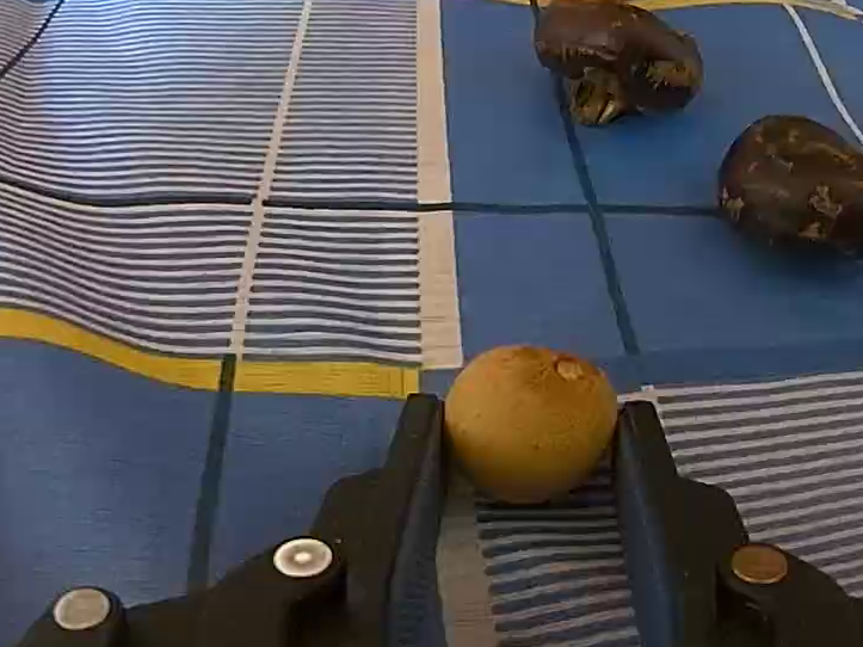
If a pan meant to centre the blue plaid cloth @ (x=150, y=116) went the right way but far too far, which edge of the view would the blue plaid cloth @ (x=150, y=116) drift toward, left or right? Return JSON. -> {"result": "right"}
Would pulling the blue plaid cloth @ (x=150, y=116) to the right bring it closer to the centre of the photo? Return JSON. -> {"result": "yes"}
